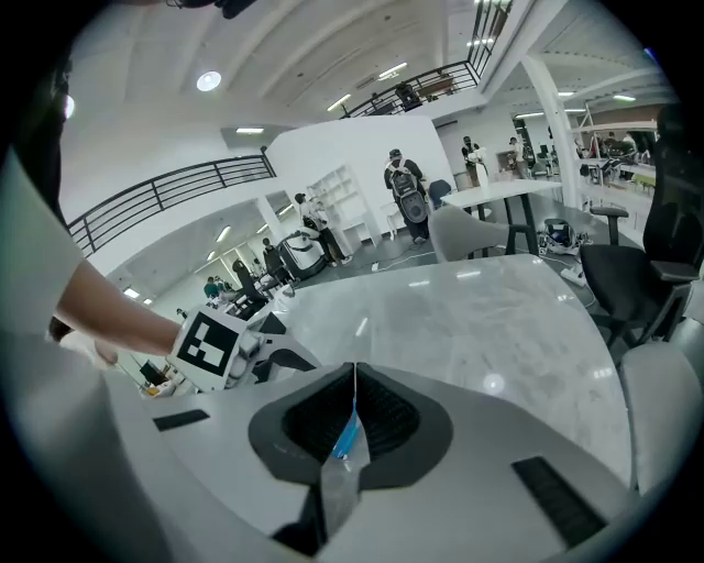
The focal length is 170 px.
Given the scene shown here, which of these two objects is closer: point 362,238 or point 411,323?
point 411,323

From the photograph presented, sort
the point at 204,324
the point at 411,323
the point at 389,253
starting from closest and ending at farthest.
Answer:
1. the point at 204,324
2. the point at 411,323
3. the point at 389,253

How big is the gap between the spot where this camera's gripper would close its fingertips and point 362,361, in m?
0.205

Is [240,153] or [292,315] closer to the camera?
[292,315]

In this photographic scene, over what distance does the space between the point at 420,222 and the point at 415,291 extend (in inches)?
107.51

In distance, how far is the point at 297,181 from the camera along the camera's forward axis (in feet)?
12.576

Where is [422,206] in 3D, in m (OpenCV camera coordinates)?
(1.153, -1.312, 2.562)

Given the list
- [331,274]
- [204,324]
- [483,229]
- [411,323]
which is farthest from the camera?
[331,274]

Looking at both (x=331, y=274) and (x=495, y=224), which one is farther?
(x=331, y=274)

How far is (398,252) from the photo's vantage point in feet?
9.046

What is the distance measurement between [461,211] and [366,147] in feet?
10.683

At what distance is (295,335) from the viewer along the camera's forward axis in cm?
47.3

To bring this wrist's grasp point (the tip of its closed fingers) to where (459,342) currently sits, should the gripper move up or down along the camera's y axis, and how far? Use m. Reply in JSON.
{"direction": "down", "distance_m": 0.041}

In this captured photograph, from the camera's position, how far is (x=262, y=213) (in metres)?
3.732

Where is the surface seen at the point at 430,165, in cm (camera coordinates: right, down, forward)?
(147.8, -230.9, 268.7)

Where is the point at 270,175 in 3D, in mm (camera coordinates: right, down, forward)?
(-2451, -3104, 3974)

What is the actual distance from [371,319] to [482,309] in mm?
234

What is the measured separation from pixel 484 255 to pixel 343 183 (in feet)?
11.161

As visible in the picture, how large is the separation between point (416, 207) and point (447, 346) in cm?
286.0

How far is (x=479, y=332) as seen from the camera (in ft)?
0.730

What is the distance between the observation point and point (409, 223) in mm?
2779

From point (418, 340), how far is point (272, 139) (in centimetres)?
851.0

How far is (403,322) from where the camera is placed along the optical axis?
1.073 feet

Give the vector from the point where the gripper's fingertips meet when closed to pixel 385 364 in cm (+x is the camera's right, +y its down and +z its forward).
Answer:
(5.8, 8.5, 15.5)

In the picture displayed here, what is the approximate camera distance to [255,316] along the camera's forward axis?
83.6 centimetres

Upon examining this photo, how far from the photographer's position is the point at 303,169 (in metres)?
3.582

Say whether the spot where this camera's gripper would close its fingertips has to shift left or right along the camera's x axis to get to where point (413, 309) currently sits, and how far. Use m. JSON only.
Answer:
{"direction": "right", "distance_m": 0.132}
